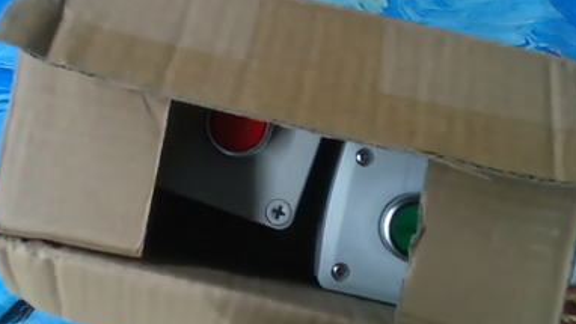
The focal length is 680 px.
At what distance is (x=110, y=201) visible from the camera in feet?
0.78

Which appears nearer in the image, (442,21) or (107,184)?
(107,184)

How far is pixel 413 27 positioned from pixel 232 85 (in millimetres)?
71

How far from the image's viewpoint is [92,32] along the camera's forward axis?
22.2 cm

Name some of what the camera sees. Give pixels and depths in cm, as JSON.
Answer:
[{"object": "green button", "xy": [403, 222], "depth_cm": 29.5}, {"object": "red button", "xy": [235, 130], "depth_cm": 28.9}]

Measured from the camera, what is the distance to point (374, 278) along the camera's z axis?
0.989 ft

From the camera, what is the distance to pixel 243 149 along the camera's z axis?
289mm

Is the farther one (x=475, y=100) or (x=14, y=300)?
(x=14, y=300)

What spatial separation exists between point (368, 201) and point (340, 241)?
0.073 feet

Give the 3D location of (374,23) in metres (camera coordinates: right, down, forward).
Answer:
(0.031, -0.049, 0.245)

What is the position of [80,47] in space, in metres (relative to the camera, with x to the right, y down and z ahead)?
(-0.067, -0.037, 0.218)

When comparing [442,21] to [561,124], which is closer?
[561,124]

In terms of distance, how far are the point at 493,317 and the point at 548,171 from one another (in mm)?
59

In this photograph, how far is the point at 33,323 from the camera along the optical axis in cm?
36.5

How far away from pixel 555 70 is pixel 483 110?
1.38 inches

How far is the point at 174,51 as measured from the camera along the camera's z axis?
8.82 inches

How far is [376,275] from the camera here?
30.1cm

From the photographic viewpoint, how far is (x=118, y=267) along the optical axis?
0.776ft
